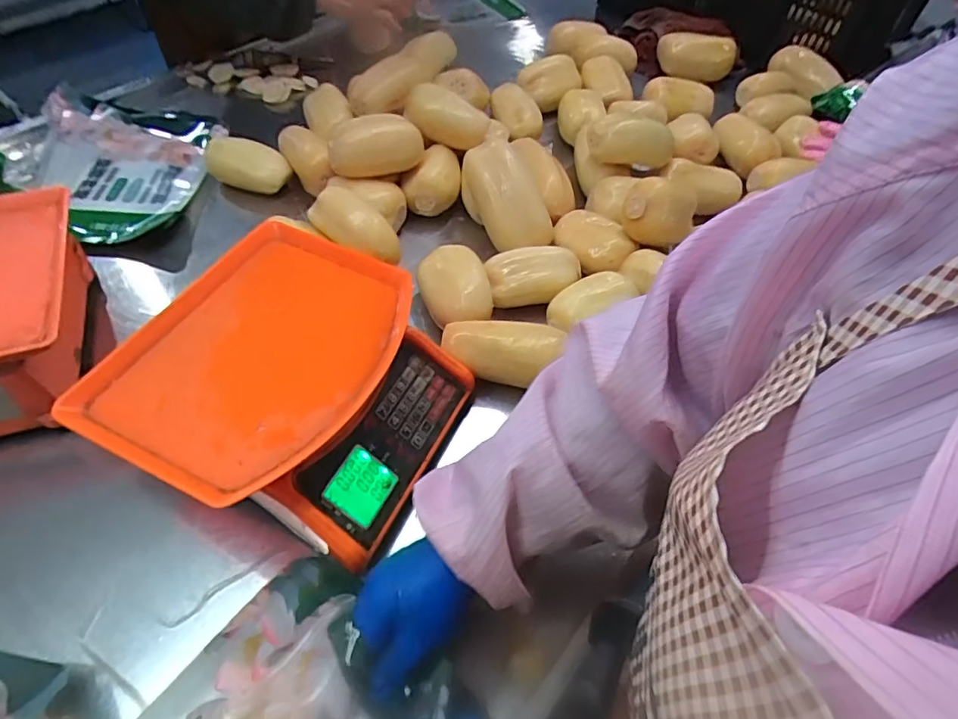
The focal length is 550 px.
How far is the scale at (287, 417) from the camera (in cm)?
55.0
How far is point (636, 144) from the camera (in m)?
0.767
